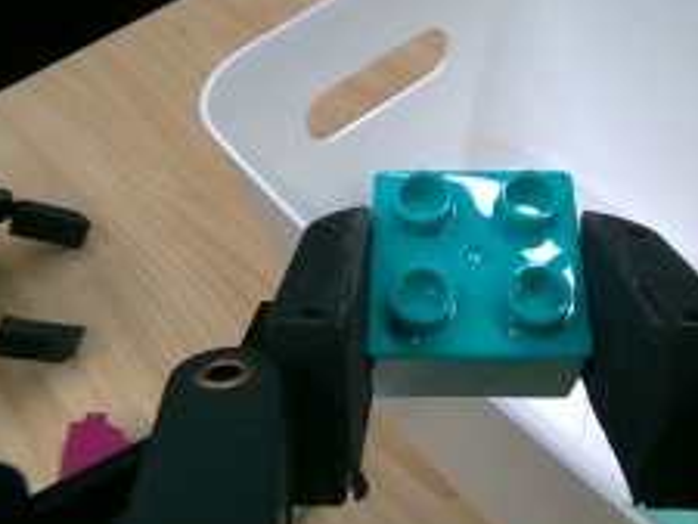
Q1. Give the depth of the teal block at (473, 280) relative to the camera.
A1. Roughly 10.0 centimetres

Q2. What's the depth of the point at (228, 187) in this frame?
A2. Roughly 43.5 centimetres

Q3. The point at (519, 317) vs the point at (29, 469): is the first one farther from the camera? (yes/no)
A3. No

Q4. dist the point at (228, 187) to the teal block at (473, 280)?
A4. Roughly 35.1 centimetres

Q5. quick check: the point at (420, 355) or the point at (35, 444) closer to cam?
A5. The point at (420, 355)

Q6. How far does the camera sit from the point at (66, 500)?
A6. Roughly 6.7 centimetres

